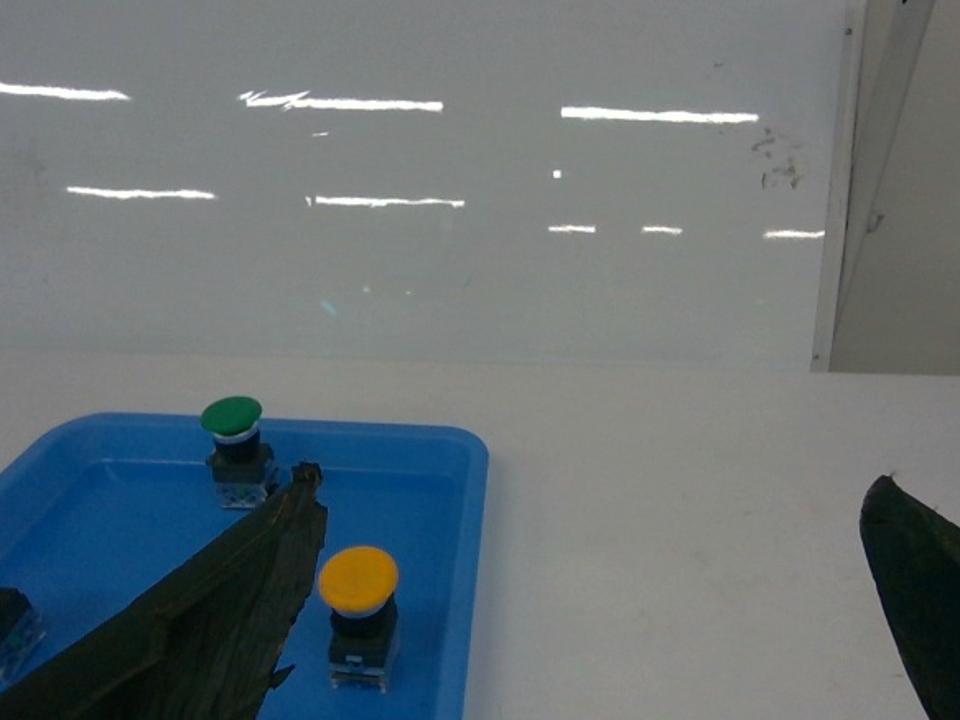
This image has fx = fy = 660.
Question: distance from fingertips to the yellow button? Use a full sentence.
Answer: The gap between the jaw tips and the yellow button is about 10.2 inches.

